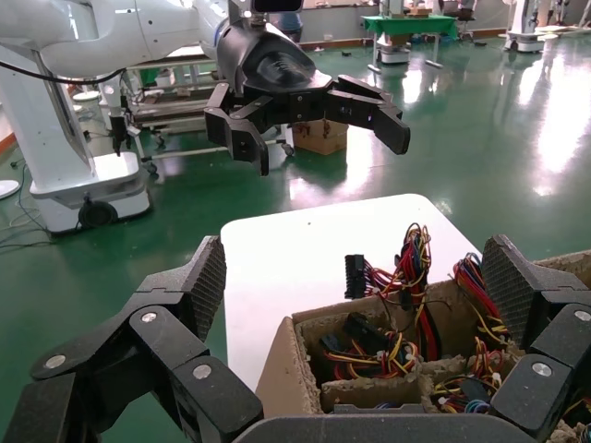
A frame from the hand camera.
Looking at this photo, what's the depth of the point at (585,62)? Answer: 4.927 m
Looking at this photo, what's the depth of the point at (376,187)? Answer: 2.600 m
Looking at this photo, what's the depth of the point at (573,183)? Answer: 2.427 m
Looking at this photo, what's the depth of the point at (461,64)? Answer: 5.316 m
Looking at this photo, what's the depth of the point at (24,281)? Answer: 2.117 m
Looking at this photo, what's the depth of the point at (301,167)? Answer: 2.978 m
